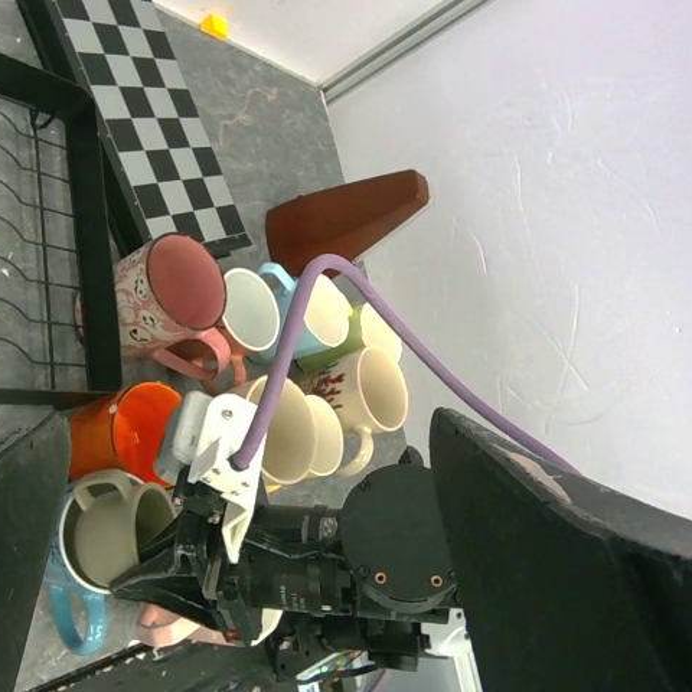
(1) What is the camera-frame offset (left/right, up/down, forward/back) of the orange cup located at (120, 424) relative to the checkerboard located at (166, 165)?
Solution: left 1.2 cm; down 25.3 cm; back 16.9 cm
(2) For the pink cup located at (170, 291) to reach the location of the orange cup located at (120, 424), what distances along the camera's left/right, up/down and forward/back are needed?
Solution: left 3.7 cm; down 10.5 cm; back 1.8 cm
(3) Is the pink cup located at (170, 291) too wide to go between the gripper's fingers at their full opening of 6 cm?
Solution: yes
